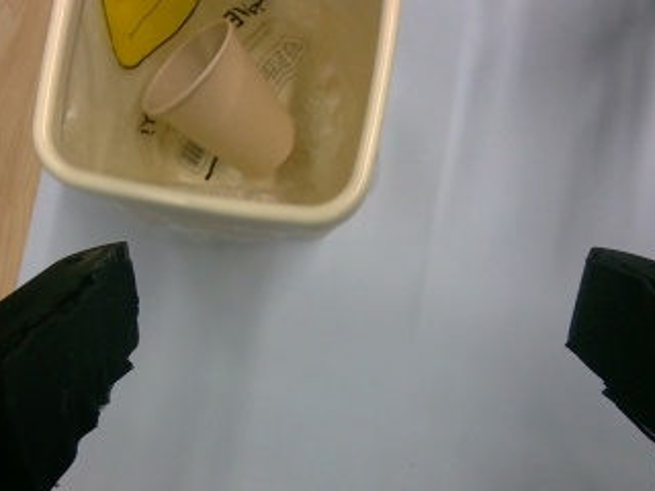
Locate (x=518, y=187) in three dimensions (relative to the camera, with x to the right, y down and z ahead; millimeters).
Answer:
(147, -45, 347)

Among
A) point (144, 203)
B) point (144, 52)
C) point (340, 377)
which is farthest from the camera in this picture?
point (340, 377)

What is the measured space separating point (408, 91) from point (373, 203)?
0.309 feet

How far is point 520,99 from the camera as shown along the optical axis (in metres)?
0.35

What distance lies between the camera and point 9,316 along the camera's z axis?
6.2cm

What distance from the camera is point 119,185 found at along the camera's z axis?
0.20 metres

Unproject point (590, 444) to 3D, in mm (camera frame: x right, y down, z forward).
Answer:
(193, 147, 331)

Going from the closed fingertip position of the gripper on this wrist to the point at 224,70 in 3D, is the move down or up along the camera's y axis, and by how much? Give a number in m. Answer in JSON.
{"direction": "up", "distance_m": 0.106}

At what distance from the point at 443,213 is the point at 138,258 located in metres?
0.24

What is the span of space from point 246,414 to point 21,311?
29.4cm

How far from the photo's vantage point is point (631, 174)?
0.35 metres

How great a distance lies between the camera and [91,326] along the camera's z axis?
71 mm

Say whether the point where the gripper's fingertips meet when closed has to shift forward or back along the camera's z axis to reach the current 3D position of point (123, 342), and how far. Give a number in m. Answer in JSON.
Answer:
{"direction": "back", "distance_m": 0.033}

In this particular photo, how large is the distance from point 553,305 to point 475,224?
0.276 feet

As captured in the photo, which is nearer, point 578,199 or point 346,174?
point 346,174

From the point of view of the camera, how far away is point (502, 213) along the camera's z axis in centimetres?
34.5

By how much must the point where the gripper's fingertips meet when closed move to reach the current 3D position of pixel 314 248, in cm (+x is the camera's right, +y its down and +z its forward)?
(-1.6, -0.5, 22.9)

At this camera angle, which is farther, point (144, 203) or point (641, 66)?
point (641, 66)

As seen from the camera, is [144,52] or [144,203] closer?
[144,203]

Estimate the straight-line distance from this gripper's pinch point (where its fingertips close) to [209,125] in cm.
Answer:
18.6

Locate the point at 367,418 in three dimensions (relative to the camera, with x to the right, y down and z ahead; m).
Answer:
(0.029, 0.129, 0.332)

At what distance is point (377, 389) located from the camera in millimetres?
334

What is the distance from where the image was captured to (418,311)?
1.111 feet

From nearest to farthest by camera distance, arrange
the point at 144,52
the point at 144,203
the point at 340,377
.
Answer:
1. the point at 144,203
2. the point at 144,52
3. the point at 340,377

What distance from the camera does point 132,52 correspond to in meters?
0.26

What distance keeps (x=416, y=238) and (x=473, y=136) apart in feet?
0.30
